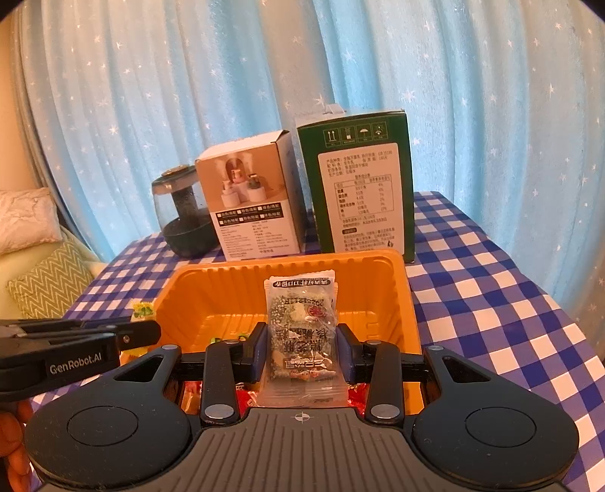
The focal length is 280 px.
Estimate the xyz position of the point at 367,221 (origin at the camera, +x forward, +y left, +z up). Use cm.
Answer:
(34.4, -8.3, 5.0)

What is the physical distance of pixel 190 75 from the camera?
58.4cm

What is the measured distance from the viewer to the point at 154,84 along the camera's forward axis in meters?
0.63

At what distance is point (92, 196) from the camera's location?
0.98 meters

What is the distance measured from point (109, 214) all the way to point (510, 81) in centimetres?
144.8

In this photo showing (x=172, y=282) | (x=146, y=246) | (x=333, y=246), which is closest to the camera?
(x=172, y=282)

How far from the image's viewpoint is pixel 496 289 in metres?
0.29

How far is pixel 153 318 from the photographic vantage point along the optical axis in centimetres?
19.8

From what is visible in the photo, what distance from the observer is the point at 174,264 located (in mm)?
517

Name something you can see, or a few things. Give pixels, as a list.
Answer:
- cushion (49, 280)
- orange tray (287, 269)

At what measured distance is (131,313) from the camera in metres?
0.40

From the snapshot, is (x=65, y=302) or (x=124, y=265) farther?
(x=65, y=302)

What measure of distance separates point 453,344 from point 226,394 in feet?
0.86

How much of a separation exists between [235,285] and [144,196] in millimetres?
777

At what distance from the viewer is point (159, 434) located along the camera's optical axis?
0.149ft

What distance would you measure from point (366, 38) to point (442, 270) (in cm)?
51.8

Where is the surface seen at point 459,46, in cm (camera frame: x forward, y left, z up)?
(42.5, -35.9, 48.7)

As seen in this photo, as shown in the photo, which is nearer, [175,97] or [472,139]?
[472,139]
